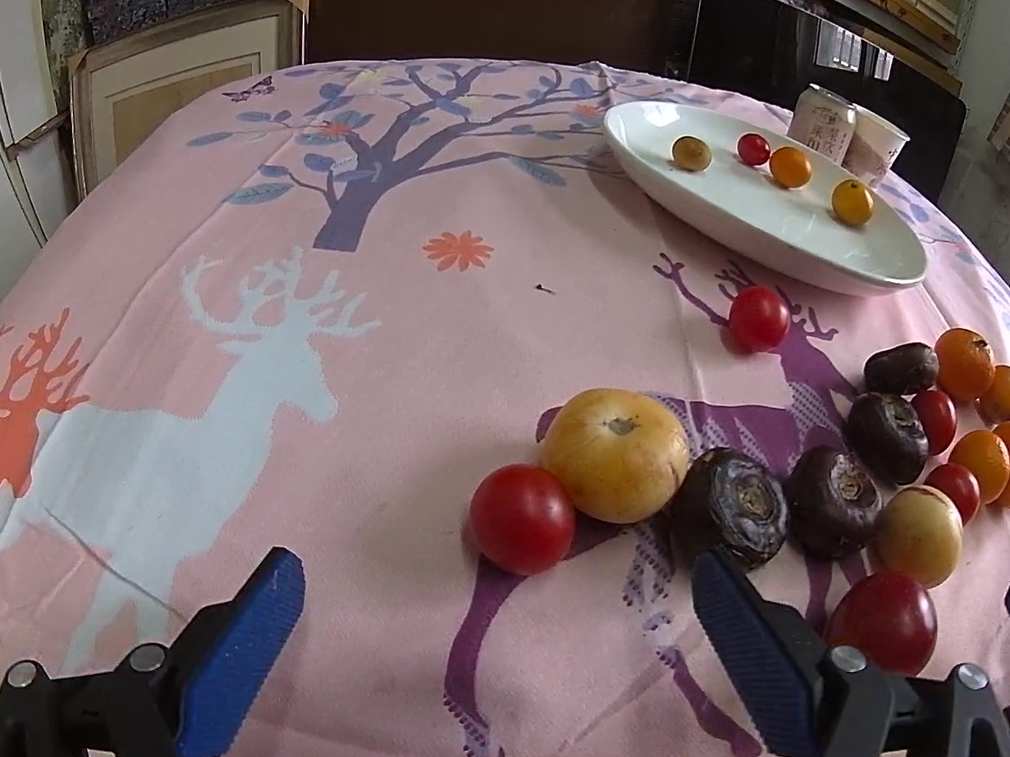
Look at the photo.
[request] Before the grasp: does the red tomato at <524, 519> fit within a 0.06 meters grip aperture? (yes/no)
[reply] Yes.
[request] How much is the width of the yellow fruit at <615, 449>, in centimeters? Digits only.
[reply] 4.1
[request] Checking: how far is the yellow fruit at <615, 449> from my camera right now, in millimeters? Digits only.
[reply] 136
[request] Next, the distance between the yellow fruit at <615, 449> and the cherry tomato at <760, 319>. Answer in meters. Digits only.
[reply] 0.113
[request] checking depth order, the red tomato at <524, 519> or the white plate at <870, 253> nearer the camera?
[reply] red tomato
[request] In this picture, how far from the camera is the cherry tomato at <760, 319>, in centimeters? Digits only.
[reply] 19.5
